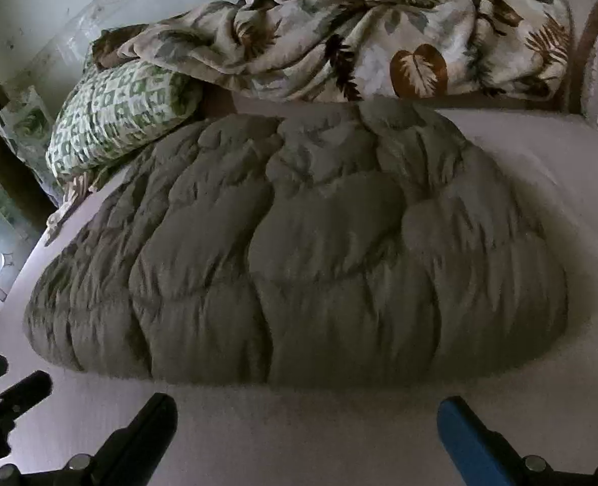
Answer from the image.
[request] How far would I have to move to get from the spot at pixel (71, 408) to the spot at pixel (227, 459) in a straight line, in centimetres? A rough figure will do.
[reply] 21 cm
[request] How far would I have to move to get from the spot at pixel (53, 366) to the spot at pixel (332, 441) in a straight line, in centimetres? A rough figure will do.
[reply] 37 cm
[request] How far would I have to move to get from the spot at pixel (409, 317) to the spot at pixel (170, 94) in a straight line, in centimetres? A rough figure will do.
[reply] 59 cm
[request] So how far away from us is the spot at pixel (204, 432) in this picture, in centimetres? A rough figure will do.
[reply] 20 cm
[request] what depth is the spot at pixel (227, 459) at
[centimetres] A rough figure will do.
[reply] 18 cm
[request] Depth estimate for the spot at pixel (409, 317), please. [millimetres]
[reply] 151 mm
